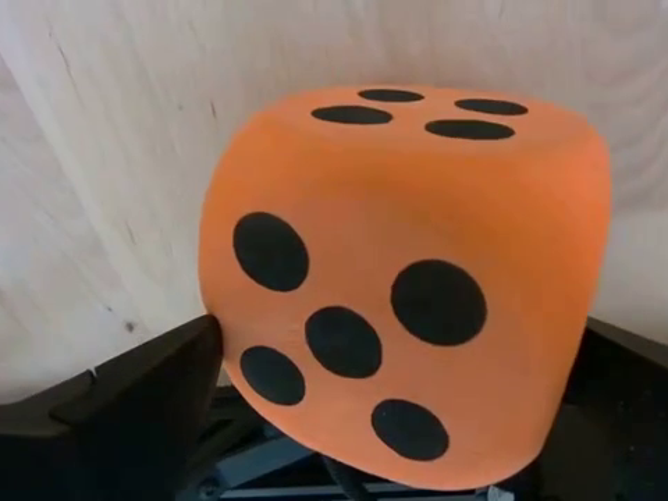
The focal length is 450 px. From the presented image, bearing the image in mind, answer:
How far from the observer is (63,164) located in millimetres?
167

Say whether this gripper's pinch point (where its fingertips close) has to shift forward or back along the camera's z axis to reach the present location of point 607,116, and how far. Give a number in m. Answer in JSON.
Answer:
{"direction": "forward", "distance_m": 0.031}

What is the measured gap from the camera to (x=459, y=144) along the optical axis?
0.257 ft

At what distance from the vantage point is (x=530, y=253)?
7.1cm

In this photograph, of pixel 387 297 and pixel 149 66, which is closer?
pixel 387 297

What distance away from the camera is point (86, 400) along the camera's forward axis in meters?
0.07

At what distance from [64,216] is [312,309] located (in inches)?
5.34

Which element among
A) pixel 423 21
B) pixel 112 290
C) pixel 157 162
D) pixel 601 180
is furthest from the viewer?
pixel 112 290

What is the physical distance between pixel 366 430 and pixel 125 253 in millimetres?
131

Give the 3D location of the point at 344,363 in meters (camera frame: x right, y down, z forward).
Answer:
(0.002, 0.023, 0.092)

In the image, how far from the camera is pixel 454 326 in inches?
3.07

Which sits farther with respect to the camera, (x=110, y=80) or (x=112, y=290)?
(x=112, y=290)

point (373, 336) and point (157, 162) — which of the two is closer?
point (373, 336)

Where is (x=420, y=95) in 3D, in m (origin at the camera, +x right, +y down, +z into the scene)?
(0.023, -0.040, 0.116)

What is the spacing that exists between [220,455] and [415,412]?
0.478 feet

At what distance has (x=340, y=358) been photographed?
92mm

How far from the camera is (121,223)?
0.18 m

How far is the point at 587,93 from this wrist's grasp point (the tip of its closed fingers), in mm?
99

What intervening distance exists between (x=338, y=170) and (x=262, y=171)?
0.055 ft

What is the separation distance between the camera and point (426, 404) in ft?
0.29

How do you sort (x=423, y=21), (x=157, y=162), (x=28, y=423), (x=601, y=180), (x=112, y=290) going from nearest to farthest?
(x=28, y=423)
(x=601, y=180)
(x=423, y=21)
(x=157, y=162)
(x=112, y=290)

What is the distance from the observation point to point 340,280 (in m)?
0.08

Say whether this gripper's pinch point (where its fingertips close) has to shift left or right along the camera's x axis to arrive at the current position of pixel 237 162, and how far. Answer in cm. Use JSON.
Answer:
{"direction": "left", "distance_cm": 3.2}

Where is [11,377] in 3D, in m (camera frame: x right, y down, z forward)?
(-0.161, 0.064, 0.226)

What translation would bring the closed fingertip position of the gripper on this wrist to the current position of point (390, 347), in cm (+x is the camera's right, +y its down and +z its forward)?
(-0.2, -0.1, -2.4)

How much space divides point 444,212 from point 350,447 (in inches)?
2.36
